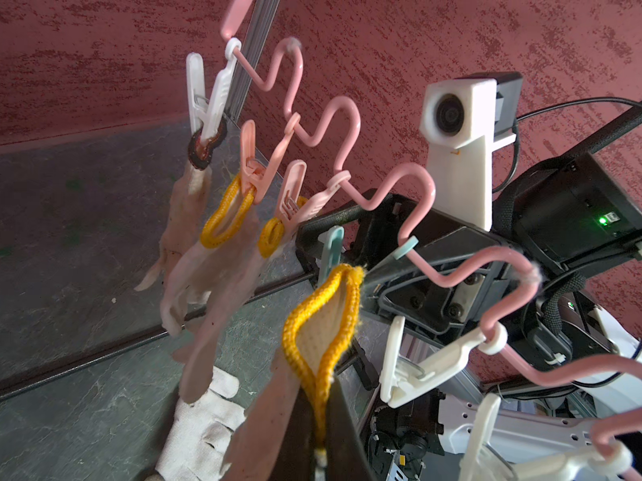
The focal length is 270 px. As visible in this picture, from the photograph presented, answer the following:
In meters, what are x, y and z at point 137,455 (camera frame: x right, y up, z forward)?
(-0.229, -0.251, 0.337)

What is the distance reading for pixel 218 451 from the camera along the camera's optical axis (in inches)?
13.85

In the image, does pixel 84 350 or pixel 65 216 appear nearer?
pixel 84 350

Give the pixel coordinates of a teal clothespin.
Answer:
(332, 249)

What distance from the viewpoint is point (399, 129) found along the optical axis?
0.577 m

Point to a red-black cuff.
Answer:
(199, 150)

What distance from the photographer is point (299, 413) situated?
0.076 meters

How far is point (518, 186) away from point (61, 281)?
1.820 ft

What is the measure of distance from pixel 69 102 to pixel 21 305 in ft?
1.057

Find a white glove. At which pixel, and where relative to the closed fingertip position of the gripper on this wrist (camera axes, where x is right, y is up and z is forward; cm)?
(325, 308), offset (0.2, 2.4, 1.3)

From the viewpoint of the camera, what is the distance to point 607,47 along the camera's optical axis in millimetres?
383

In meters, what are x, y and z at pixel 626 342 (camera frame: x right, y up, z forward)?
(0.270, -0.085, 0.241)

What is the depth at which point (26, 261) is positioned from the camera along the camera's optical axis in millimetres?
369

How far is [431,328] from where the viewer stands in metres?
0.154

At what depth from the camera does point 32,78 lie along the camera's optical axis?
1.296 feet

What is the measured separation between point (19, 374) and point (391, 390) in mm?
432

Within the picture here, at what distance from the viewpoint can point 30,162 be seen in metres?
0.428

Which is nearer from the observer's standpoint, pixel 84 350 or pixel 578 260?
pixel 578 260

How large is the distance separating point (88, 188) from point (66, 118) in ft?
0.431

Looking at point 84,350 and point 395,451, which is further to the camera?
point 395,451
